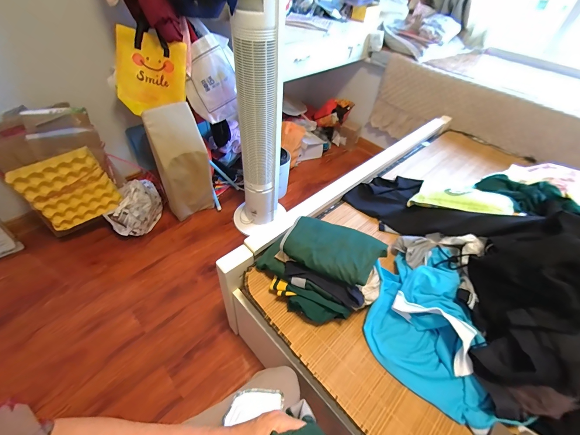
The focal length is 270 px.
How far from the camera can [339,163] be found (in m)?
1.926

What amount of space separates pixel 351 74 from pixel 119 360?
6.051 ft

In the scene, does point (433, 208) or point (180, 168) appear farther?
point (180, 168)

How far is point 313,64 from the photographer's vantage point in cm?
130.6

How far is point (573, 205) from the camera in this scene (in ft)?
2.392

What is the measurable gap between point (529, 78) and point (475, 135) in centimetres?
34.4

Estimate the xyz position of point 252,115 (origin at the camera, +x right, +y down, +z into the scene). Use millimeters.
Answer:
(-133, -357, 934)

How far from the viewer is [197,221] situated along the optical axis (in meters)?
1.420

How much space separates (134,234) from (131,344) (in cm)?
50.2

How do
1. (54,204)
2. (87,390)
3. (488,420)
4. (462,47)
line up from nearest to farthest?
1. (488,420)
2. (87,390)
3. (54,204)
4. (462,47)

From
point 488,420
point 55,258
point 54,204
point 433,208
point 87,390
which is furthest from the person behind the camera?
point 55,258

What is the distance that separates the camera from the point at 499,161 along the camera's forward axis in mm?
1272

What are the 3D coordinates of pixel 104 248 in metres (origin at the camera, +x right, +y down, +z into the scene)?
(-0.925, 0.155, 1.328)

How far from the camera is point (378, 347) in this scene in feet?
2.191

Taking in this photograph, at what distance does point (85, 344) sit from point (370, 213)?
1.279 meters

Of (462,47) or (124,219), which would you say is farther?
(462,47)

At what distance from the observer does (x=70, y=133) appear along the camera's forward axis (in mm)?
1054

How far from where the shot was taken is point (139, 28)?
885 mm

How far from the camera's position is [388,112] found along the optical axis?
1.608 m

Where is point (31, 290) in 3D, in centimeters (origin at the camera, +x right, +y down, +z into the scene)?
(-118.8, 33.4, 122.2)

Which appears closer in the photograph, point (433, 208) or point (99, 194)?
point (433, 208)

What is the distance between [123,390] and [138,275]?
511mm

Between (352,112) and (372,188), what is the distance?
924 mm
